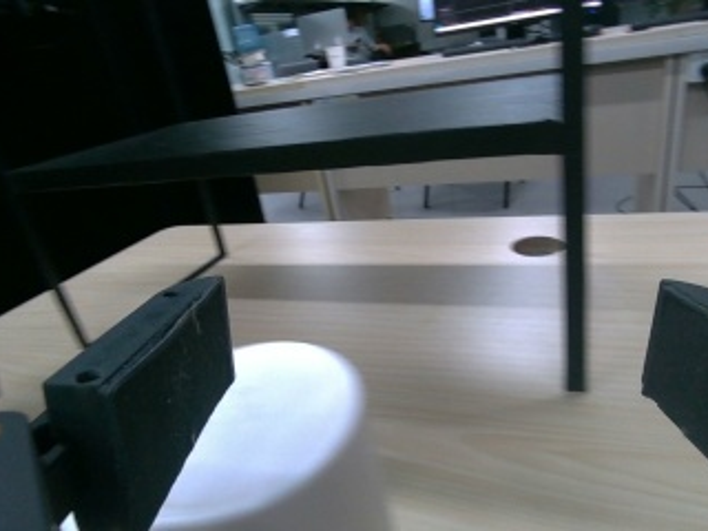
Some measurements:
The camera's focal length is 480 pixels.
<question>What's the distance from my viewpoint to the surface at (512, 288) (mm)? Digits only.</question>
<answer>334</answer>
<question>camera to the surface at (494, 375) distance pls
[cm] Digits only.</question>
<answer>25.4</answer>
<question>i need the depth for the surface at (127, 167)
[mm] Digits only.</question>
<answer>282</answer>
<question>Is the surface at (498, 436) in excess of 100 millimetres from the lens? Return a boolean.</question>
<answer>true</answer>
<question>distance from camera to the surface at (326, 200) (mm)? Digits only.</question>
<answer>1868</answer>
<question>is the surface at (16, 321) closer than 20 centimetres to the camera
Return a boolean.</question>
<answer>false</answer>
